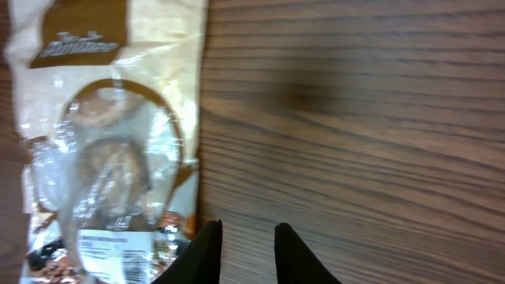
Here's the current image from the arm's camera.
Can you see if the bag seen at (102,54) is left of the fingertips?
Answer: Yes
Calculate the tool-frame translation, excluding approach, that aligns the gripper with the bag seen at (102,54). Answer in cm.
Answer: 8.9 left, 5.5 up
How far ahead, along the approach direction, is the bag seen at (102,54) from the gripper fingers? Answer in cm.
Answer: 8.7
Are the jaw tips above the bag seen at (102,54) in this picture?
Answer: No
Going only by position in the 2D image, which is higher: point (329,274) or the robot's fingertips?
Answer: The robot's fingertips
